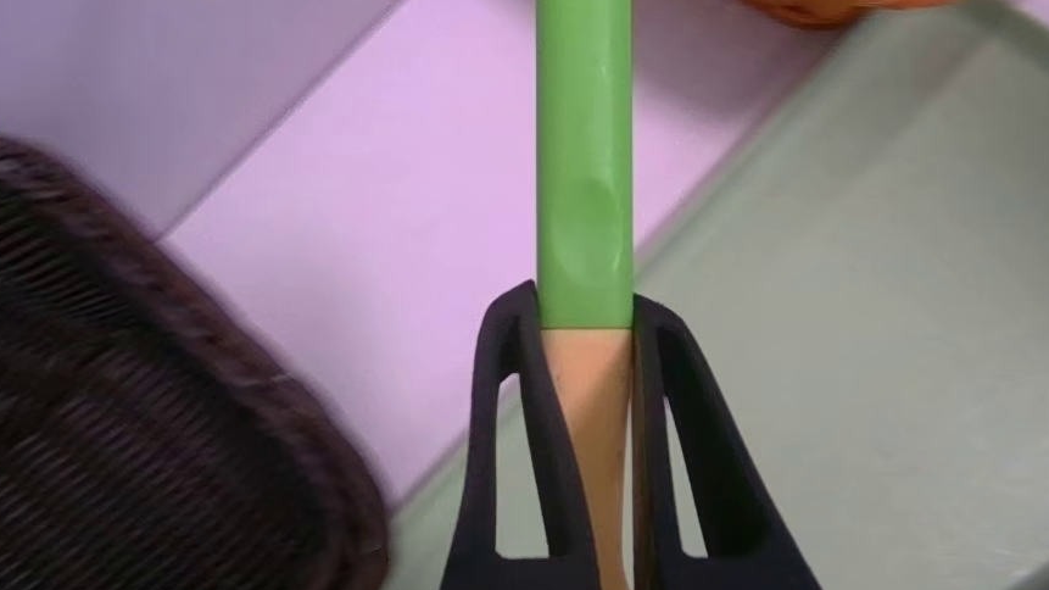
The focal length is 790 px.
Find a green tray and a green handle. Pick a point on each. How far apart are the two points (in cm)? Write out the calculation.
Green tray: pixel (980, 250), depth ≈ 30.0 cm
Green handle: pixel (595, 98), depth ≈ 10.3 cm
Difference in the image plane ≈ 16.6 cm
Depth difference = 30.0 − 10.3 = 19.7 cm
Total distance = √(difference in the image plane² + depth difference²) = √(16.6² + 19.7²) = 25.8 cm
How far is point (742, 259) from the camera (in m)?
0.313
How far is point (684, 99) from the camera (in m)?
0.337
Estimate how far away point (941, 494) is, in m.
0.282
